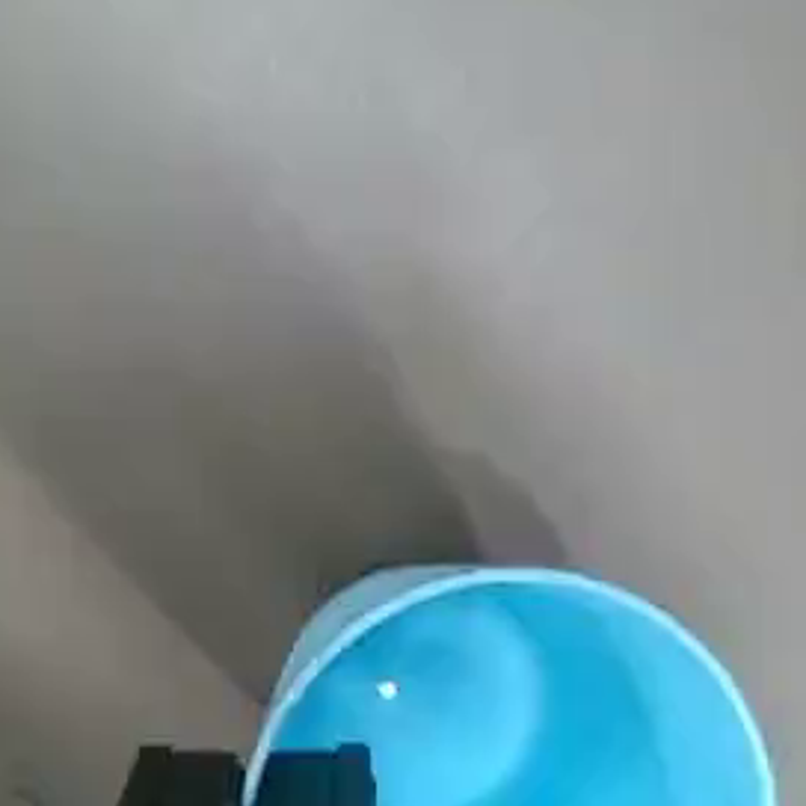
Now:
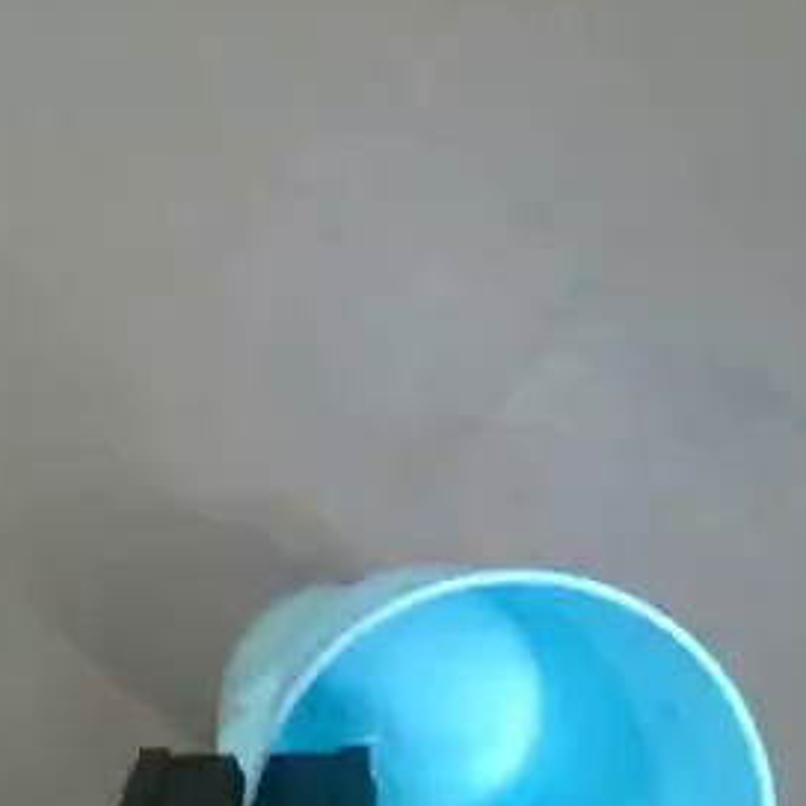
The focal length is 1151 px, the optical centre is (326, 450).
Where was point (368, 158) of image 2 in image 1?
out of view
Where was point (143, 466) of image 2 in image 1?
out of view
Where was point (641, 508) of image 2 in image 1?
out of view
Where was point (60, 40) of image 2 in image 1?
out of view
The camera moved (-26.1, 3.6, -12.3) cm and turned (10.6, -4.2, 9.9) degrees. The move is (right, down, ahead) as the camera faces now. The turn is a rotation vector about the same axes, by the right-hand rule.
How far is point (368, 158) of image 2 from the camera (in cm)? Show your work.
Match in image 1: out of view, so can't triangulate
Depth ≈ 37.7 cm
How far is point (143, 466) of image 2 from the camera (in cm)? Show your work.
Match in image 1: out of view, so can't triangulate
Depth ≈ 37.9 cm
